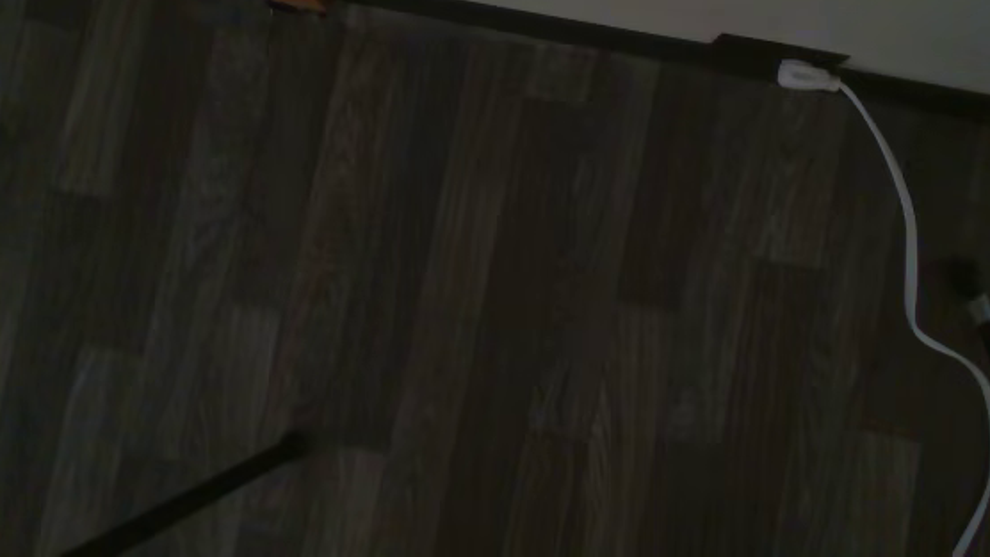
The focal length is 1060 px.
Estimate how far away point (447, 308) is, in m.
1.321
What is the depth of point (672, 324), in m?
1.316
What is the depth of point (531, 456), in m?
1.312
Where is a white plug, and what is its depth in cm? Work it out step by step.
Position in the image: (807, 79)
Edges: (779, 72), (838, 82)
Apparent size = √((838 - 779)² + (82 - 72)²) = 60 px
Physical size ≈ 6.9 cm
Depth = focal length × physical size / apparent size = 1060 × 6.9 / 60 = 121.9 cm
